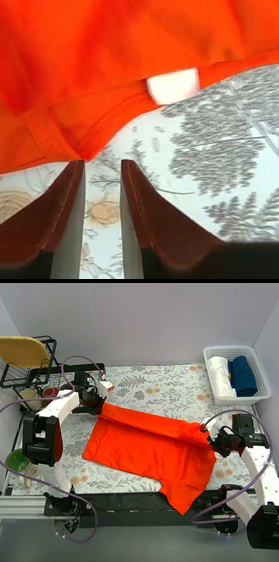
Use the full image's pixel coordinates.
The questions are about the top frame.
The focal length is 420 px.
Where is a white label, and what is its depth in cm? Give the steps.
Position in the image: (173, 85)
Endpoints: (149, 92), (198, 82)
Size in the image = sqrt((198 - 149)**2 + (92 - 82)**2) = 50 px
Real size ~ 2.6 cm
Distance from the camera = focal length * real size / size in the image = 420 * 2.6 / 50 = 21.8 cm
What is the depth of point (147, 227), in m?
0.086
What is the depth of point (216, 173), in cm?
25.6
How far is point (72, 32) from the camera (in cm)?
21.0
